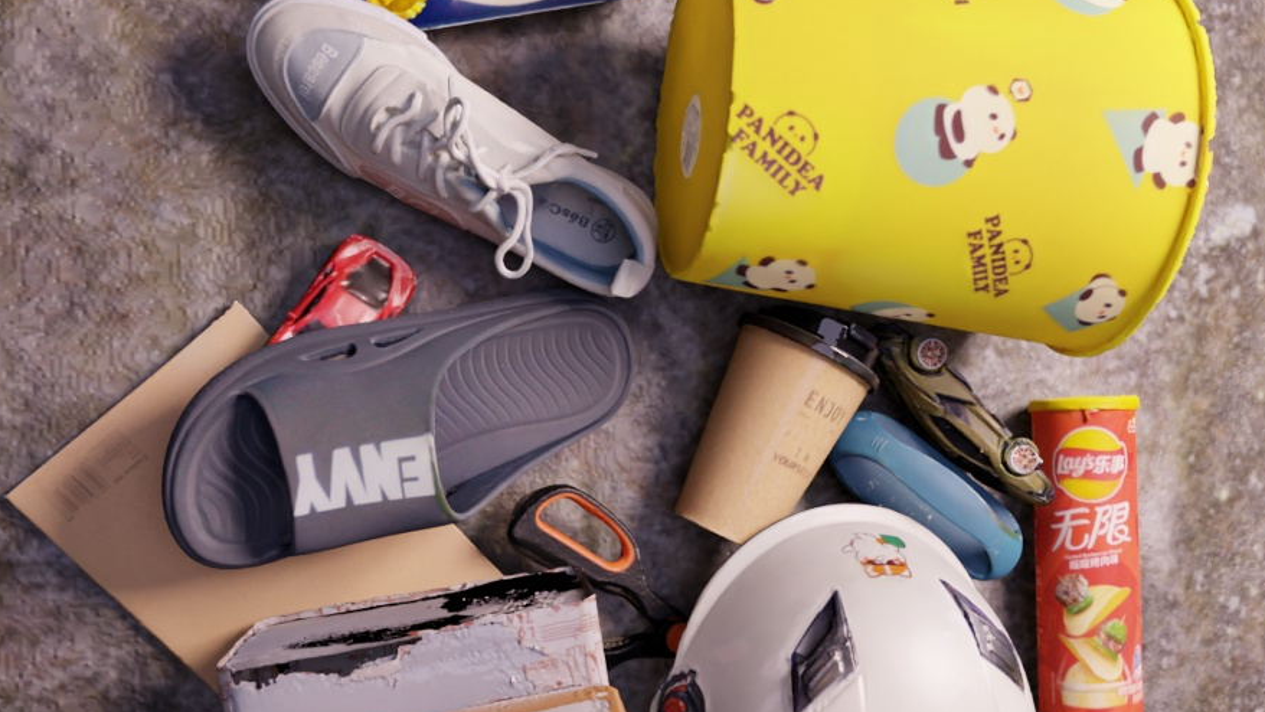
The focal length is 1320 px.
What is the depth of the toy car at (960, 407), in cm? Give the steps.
Edges: (876, 324), (1040, 504)
True size across the line of sight ≈ 15.2 cm
Size in the image = √((1040 − 876)² + (504 − 324)²) = 244 px
Distance = focal length × true size ÷ size in the image = 1320 × 15.2 ÷ 244 = 82.2 cm
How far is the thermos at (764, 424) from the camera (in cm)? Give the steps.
Edges: (820, 311), (738, 544)
True size across the line of sight ≈ 14.6 cm
Size in the image = √((820 − 738)² + (544 − 311)²) = 247 px
Distance = focal length × true size ÷ size in the image = 1320 × 14.6 ÷ 247 = 78.0 cm
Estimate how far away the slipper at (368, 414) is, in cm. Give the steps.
Edges: (163, 474), (633, 373)
True size across the line of sight ≈ 24.9 cm
Size in the image = √((633 − 163)² + (474 − 373)²) = 481 px
Distance = focal length × true size ÷ size in the image = 1320 × 24.9 ÷ 481 = 68.3 cm
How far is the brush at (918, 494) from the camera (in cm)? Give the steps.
Edges: (841, 434), (1019, 556)
True size across the line of sight ≈ 13.4 cm
Size in the image = √((1019 − 841)² + (556 − 434)²) = 216 px
Distance = focal length × true size ÷ size in the image = 1320 × 13.4 ÷ 216 = 81.9 cm
